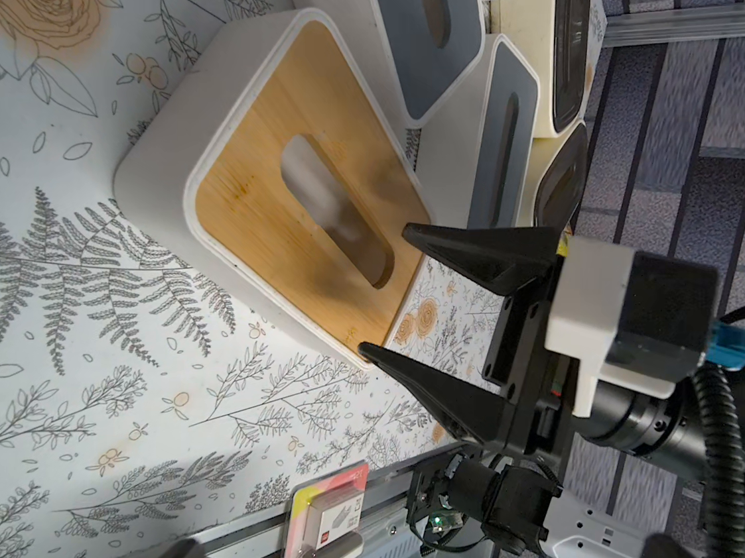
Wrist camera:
How far away along the pointing direction is the wood-lidded box near 296,196 from the gripper fingertips?
Roughly 17.0 centimeters ahead of the tips.
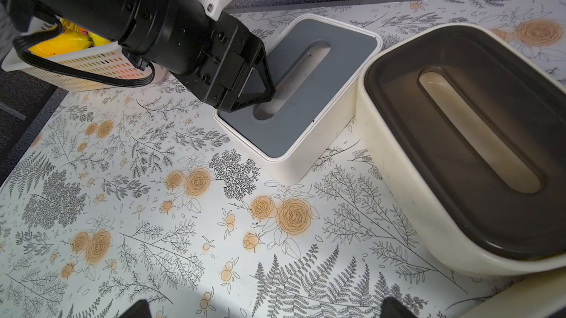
How far away along the pointing direction is the grey slotted lid near 316,89 from the gripper fingertips?
Roughly 20.1 centimeters ahead of the tips.
